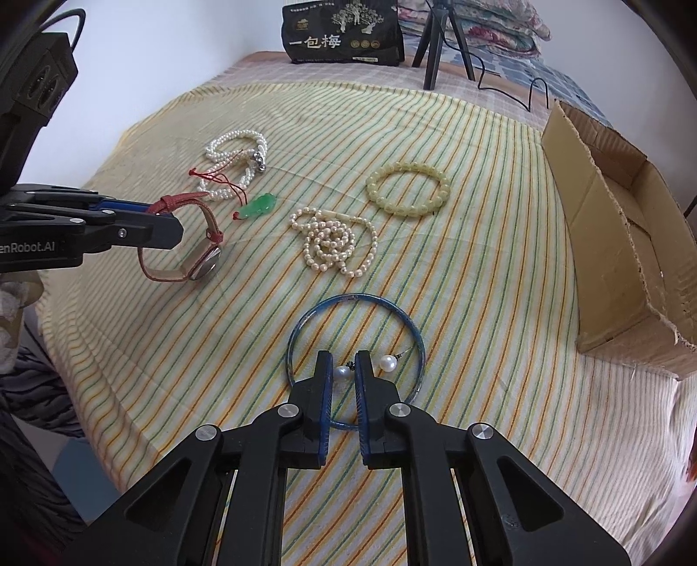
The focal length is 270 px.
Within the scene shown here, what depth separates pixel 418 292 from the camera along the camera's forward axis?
0.143 metres

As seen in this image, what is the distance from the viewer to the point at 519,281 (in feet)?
0.454

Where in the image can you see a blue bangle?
(417,335)

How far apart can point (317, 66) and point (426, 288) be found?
0.477m

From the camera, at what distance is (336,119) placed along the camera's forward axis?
24.1 centimetres

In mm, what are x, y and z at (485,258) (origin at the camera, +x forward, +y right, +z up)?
(148, 88, 19)

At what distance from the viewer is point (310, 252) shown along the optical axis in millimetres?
159

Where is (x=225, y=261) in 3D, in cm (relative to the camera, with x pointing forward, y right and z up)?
(16.4, -7.8, 1.9)

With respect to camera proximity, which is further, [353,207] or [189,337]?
[353,207]

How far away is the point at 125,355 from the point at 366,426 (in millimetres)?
170

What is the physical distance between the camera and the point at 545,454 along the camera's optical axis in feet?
0.297

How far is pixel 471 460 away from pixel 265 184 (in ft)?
0.701

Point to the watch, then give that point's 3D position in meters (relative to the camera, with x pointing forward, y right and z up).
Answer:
[191, 244], at (0.177, -0.114, 0.034)

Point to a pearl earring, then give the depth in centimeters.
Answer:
[343, 372], 12.5 centimeters

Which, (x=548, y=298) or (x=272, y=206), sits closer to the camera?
(x=548, y=298)

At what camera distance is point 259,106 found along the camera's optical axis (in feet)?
0.920

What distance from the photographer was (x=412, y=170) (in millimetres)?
190

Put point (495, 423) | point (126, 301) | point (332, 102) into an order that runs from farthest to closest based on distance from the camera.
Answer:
point (332, 102) → point (126, 301) → point (495, 423)

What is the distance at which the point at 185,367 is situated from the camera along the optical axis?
0.432 feet

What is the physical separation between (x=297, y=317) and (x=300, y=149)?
158 millimetres
